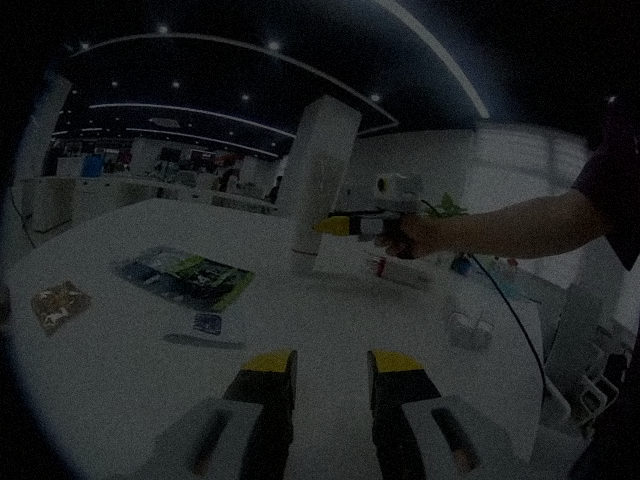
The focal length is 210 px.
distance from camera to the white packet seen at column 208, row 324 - 0.13 metres
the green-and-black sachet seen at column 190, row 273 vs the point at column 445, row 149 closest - the green-and-black sachet seen at column 190, row 273
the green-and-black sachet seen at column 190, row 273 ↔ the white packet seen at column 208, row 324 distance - 0.09 metres
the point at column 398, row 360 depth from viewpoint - 0.09 metres
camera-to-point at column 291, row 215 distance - 2.70 metres
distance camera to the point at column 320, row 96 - 2.80 metres
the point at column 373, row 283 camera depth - 0.37 metres
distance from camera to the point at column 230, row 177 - 2.81 metres
